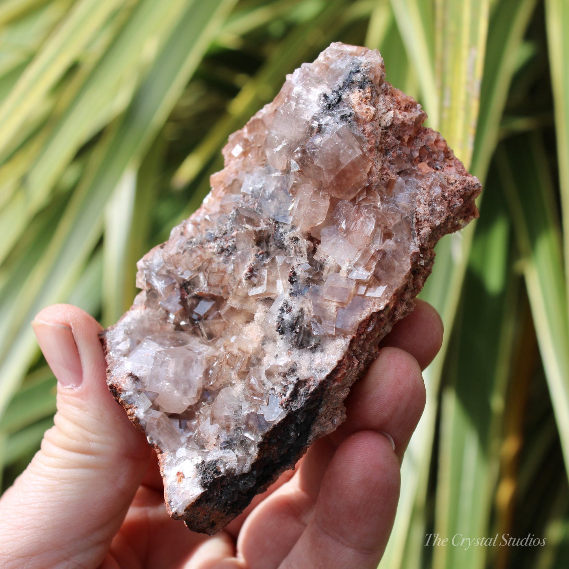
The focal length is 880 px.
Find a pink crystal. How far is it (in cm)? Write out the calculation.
Pixel: (284, 282)
Opposite edges: (167, 507), (393, 91)
Size in the image = √((393 - 167)² + (507 - 91)²) = 473 px
Real size ≈ 10.8 cm
Distance = focal length · real size / size in the image = 880 · 10.8 / 473 = 20.1 cm
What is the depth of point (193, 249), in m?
0.21
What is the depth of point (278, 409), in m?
0.19
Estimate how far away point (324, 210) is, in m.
0.20
